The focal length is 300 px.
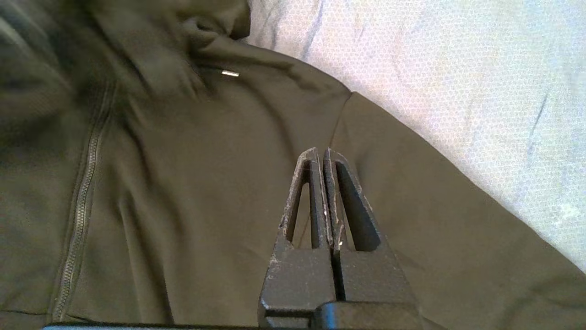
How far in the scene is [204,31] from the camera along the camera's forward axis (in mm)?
330

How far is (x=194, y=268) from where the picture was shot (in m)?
0.33

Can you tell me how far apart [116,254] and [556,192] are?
0.55 metres

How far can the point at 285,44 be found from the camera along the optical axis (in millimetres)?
384

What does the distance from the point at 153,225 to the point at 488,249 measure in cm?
39.1

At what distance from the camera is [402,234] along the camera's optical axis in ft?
1.12

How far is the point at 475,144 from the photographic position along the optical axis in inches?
15.30

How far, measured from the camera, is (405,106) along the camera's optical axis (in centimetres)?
38.8

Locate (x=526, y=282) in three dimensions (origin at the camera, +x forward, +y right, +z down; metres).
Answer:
(0.348, 0.277, 0.139)

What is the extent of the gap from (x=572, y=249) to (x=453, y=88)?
25.7 cm

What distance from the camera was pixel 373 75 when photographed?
389mm

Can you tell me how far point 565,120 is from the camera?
400 mm

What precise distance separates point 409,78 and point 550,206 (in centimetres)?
24.9

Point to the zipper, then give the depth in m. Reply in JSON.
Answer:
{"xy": [82, 201], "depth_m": 0.325}

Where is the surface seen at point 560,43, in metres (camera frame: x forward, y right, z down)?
(0.414, 0.376, -0.173)
